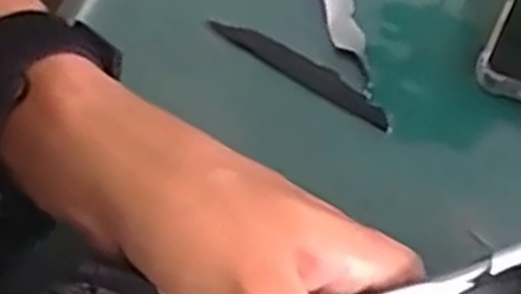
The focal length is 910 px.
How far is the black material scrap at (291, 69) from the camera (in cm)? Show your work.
Opposite edges: (209, 21), (388, 123)
Physical size ≈ 9.0 cm
Apparent size = √((388 − 209)² + (123 − 21)²) = 206 px
Depth = focal length × physical size ÷ apparent size = 910 × 9.0 ÷ 206 = 39.8 cm
